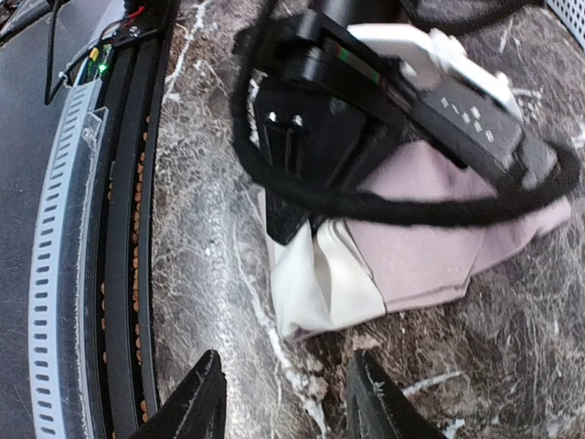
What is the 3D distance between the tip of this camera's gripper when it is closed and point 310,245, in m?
0.077

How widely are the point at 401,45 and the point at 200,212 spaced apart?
15.4 cm

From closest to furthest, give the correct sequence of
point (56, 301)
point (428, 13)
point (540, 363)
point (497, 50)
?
point (540, 363) < point (56, 301) < point (497, 50) < point (428, 13)

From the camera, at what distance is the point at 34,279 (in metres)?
0.200

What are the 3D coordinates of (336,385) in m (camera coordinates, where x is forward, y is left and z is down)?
(0.153, -0.029, 0.091)

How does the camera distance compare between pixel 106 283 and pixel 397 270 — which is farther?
pixel 106 283

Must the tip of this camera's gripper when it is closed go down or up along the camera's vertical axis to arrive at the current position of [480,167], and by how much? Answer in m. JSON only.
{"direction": "up", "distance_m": 0.067}

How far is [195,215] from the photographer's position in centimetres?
20.1

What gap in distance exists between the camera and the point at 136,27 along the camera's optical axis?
0.944 ft

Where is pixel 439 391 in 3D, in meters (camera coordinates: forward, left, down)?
(0.143, -0.087, 0.096)

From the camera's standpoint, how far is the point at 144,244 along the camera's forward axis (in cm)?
19.9

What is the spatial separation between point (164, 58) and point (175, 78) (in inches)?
1.65

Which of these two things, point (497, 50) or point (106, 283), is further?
point (497, 50)

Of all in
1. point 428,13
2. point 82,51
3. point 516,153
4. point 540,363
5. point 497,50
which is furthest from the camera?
point 82,51

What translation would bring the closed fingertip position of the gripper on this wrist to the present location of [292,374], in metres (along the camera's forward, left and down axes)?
(0.065, -0.004, 0.034)

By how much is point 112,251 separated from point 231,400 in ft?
0.426

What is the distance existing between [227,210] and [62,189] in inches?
6.33

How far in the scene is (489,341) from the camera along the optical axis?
0.482 feet

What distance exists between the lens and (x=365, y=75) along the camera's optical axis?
4.66 inches

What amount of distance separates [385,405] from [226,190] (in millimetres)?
164

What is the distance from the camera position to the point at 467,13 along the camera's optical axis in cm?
24.6

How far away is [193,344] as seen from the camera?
17.2cm

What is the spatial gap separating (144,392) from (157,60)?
292 mm

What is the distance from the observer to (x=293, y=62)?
113 millimetres

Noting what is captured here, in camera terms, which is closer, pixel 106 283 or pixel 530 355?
pixel 530 355

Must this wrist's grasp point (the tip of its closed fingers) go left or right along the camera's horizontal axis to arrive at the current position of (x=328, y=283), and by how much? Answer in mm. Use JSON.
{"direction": "right", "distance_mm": 23}

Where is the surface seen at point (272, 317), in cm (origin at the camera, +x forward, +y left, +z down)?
(17.2, 0.6, 5.6)
